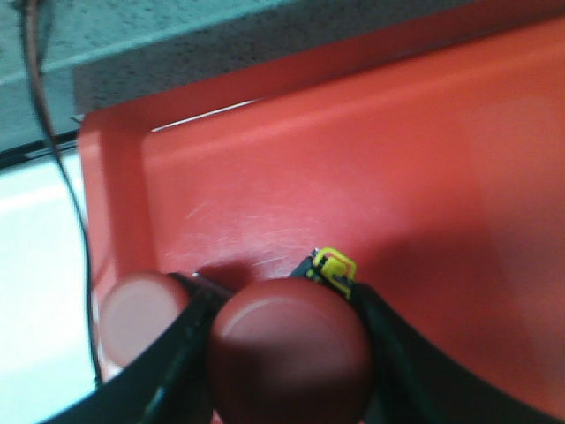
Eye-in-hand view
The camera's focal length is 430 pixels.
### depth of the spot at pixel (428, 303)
22.3 cm

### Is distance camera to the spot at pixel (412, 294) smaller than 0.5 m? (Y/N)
Y

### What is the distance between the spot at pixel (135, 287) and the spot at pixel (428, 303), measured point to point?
14.3 cm

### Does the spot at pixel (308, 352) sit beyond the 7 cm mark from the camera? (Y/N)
Y

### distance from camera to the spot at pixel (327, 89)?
25.5 cm

